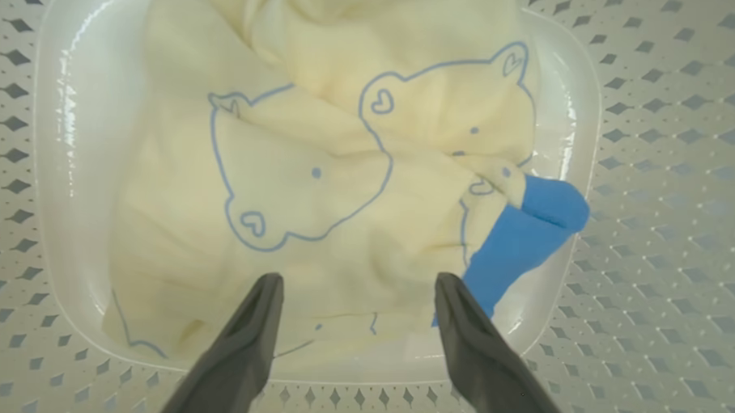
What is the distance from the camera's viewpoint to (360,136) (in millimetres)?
130

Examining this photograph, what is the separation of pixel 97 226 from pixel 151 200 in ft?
0.15

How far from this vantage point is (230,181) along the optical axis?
123 millimetres

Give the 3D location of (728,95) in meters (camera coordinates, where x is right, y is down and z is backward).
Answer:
(0.104, -0.032, -0.113)

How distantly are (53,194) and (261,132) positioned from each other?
91 mm

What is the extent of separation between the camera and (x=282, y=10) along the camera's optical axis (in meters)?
0.12

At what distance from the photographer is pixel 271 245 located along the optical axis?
130 millimetres

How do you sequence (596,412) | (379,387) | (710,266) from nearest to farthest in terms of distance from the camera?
(710,266) < (596,412) < (379,387)

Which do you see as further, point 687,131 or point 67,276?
point 67,276

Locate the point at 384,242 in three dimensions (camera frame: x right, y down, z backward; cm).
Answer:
(0.5, 1.2, -12.9)

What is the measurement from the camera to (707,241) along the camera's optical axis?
0.393ft

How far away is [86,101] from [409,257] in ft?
0.41

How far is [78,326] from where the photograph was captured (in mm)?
160

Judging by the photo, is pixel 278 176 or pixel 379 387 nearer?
pixel 278 176

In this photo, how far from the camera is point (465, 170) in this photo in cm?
13.2

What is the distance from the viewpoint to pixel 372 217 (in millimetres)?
128

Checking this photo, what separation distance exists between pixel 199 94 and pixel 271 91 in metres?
0.02
